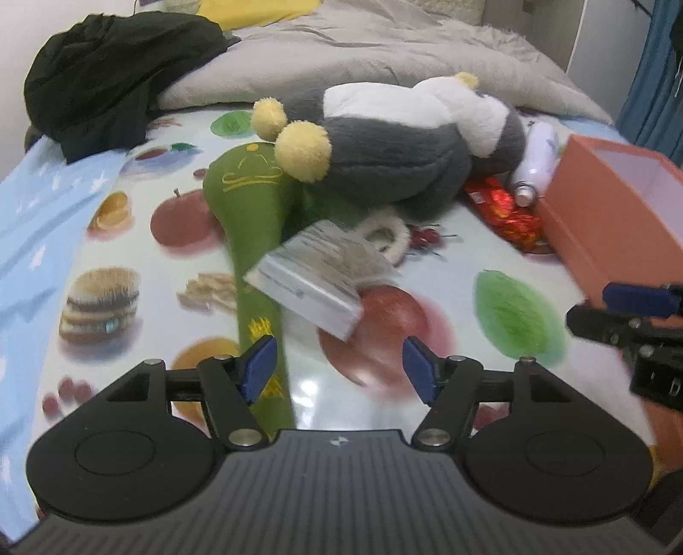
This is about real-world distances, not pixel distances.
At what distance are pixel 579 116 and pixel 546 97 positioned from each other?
188mm

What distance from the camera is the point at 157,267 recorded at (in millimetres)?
260

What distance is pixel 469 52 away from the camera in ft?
1.706

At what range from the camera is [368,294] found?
0.252m

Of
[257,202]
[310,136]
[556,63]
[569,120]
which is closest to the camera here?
[310,136]

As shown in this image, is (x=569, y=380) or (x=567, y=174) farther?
(x=567, y=174)

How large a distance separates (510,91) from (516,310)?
1.698 ft

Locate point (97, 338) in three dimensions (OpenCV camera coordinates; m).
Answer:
(-0.206, 0.060, 0.207)

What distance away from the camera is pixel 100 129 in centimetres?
37.2

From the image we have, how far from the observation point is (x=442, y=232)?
30.6 cm

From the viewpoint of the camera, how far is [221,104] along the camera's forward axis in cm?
47.8

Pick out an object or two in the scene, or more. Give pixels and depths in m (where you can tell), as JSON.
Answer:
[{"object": "fuzzy white ring", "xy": [386, 234]}, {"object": "fruit-print sheet", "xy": [427, 265], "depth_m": 0.278}, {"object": "clear packet", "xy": [316, 273]}, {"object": "long green plush", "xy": [251, 221], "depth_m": 0.247}, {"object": "white bottle", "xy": [536, 162], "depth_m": 0.321}, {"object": "open orange box", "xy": [597, 204], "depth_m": 0.229}]

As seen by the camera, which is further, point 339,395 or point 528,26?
point 528,26

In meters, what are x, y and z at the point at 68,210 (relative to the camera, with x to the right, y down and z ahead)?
(-0.366, -0.078, 0.309)

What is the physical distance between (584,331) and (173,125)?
1.857 ft

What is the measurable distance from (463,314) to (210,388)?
214 millimetres

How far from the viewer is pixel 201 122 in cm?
43.4

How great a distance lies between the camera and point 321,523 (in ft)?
0.123
